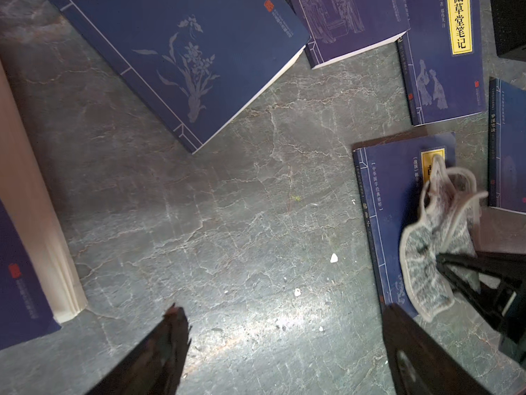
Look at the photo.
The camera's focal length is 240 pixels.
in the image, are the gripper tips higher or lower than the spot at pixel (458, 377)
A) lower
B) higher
B
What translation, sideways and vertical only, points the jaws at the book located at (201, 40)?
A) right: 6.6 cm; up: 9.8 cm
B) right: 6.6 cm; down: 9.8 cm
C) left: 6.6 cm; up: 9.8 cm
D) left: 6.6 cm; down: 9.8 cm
C
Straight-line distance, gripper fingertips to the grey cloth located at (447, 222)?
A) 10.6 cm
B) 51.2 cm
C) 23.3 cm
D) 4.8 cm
C
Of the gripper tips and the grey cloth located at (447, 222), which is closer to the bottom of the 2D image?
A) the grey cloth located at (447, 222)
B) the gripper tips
B
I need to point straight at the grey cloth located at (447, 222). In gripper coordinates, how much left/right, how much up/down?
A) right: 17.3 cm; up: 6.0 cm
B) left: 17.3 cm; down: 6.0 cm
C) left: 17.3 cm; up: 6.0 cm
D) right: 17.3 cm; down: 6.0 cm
D
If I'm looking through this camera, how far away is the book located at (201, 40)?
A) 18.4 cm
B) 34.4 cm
A
